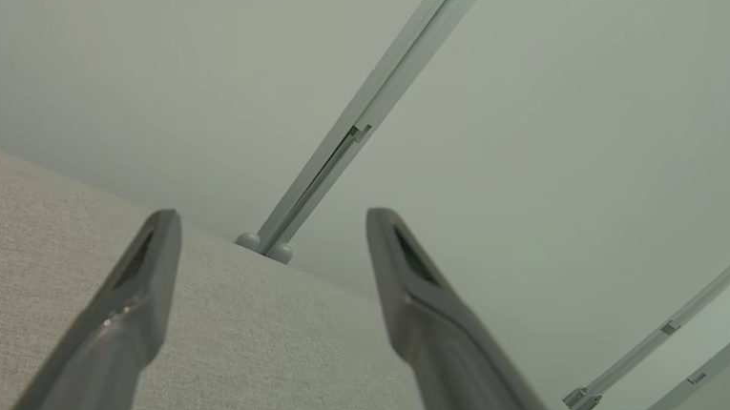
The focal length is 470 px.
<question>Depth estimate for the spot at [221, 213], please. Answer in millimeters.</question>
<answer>766 mm</answer>
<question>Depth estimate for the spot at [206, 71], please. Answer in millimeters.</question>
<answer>637 mm</answer>
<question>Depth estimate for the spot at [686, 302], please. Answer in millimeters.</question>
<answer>1276 mm</answer>
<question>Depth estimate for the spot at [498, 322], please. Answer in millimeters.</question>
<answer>1125 mm</answer>
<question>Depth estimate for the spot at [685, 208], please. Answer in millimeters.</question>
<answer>1106 mm</answer>
